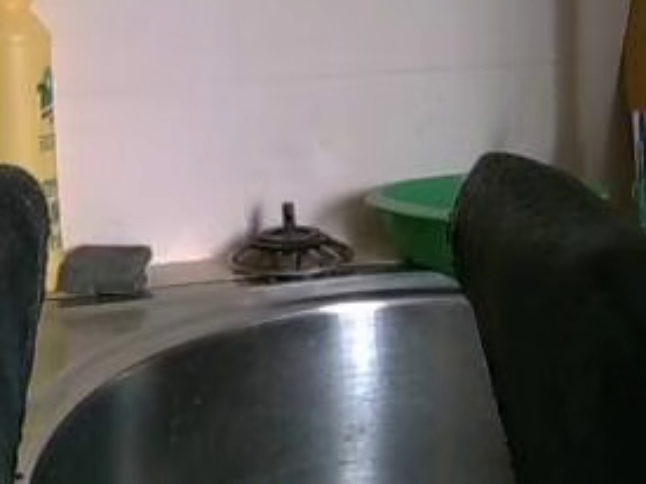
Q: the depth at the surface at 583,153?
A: Approx. 70.9 centimetres
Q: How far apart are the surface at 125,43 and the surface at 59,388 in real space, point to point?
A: Approx. 23.1 centimetres
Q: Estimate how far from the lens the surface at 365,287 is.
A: Approx. 55.8 centimetres
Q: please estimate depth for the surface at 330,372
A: Approx. 52.6 centimetres
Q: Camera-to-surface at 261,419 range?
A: Approx. 50.3 centimetres
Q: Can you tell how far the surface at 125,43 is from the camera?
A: Approx. 56.1 centimetres
